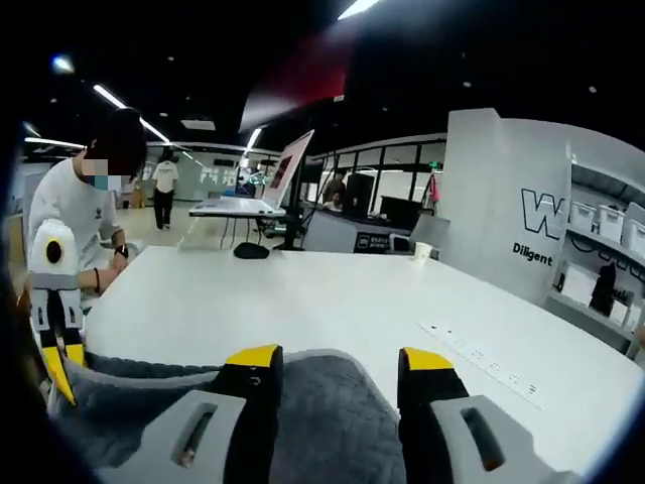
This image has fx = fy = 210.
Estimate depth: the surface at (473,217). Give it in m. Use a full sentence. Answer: The depth at the surface at (473,217) is 2.11m.
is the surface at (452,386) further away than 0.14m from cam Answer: no
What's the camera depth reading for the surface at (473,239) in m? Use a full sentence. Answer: The range from the camera to the surface at (473,239) is 2.11m.
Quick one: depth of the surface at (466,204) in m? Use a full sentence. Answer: The image puts the surface at (466,204) at a depth of 2.17m.
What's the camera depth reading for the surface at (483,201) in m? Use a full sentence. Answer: As far as I can tell, the surface at (483,201) is 1.98m from the camera.
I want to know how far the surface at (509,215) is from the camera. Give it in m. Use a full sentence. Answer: The distance between the lens and the surface at (509,215) is 1.74m.
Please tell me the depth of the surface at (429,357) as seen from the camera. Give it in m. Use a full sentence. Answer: The image puts the surface at (429,357) at a depth of 0.09m.
